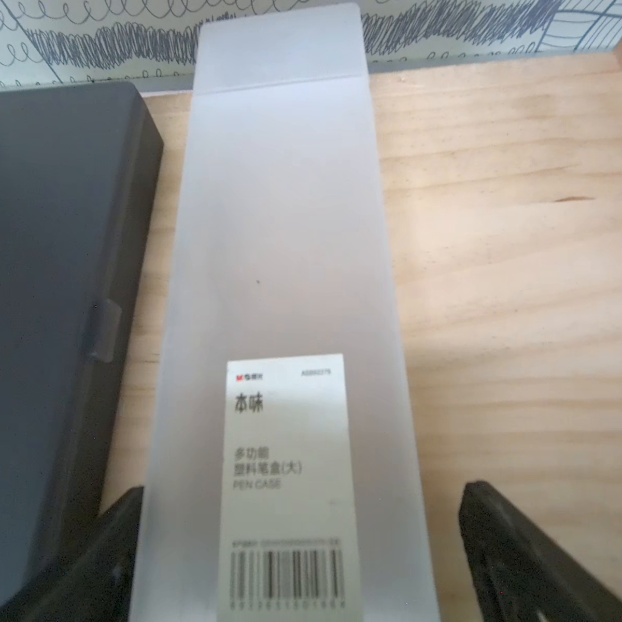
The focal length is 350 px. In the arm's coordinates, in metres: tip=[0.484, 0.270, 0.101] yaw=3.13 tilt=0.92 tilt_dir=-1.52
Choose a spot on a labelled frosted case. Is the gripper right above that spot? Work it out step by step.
Labelled frosted case: pixel (281, 243)
Going straight down, the gripper lands at: (306, 503)
Gap right in the image ≈ -0.007 m
Gap up in the image ≈ 0.070 m
Image right, in the arm's axes = (cos(yaw), sin(yaw)) = (cos(3.13), sin(3.13)) = (-1.000, 0.012)
Image up, in the arm's axes = (-sin(yaw), cos(yaw)) = (-0.012, -1.000)
Move = gap right · image right + gap up · image up = -0.007 · (-1.000, 0.012) + 0.070 · (-0.012, -1.000) = (0.006, -0.070) m
Target = tip + move = (0.484, 0.270) + (0.006, -0.070) = (0.490, 0.200) m
Length of the move = √(0.006² + (-0.070)²) = 0.070 m
Lined up (within 0.02 m)? 0.070 ≥ 0.02, so no
